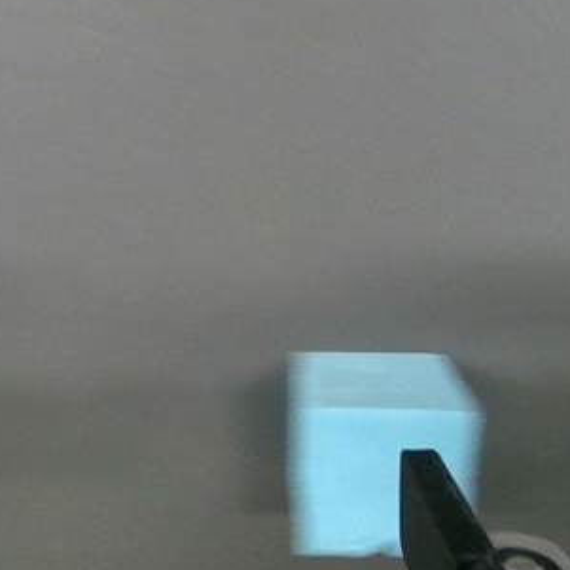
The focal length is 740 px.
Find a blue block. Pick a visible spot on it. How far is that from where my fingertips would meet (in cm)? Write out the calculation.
Where the fingertips would meet: at (189, 499), depth: about 16.4 cm
Blue block: at (372, 444), depth: about 26.2 cm
Forward = object depth - fingertip depth = 26.2 - 16.4 = 9.8 cm
Right of the fingertips: about 5.9 cm
Down from the fingertips: about 1.7 cm
Distance = sqrt(forward^2 + right^2 + down^2) = sqrt(9.8^2 + 5.9^2 + 1.7^2) = 11.6 cm
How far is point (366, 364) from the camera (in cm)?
30.8
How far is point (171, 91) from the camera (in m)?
0.306
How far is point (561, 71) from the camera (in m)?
0.297
